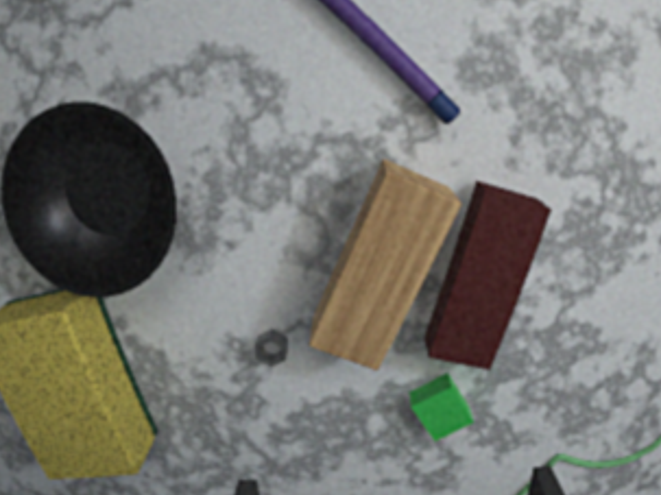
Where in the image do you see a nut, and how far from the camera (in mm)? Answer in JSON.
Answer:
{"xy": [269, 356], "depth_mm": 294}

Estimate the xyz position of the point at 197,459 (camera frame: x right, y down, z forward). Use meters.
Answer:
(-0.083, 0.129, 0.326)

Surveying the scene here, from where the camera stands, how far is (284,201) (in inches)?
10.67

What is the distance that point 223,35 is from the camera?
0.246m

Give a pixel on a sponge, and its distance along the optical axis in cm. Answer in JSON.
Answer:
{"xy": [68, 384], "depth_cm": 26.4}

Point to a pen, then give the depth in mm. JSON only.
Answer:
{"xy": [350, 16], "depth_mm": 232}

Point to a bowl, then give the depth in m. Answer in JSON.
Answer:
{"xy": [88, 199], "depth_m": 0.270}

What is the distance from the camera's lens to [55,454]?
28.1cm

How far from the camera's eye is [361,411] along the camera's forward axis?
0.308 m

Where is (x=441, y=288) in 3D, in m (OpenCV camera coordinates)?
(0.056, 0.021, 0.280)

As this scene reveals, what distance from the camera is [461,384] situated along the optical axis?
0.300 m

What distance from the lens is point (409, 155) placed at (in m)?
0.261

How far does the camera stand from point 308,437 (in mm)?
316

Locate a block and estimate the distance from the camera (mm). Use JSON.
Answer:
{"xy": [382, 264], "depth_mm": 244}

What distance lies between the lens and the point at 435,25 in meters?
0.241
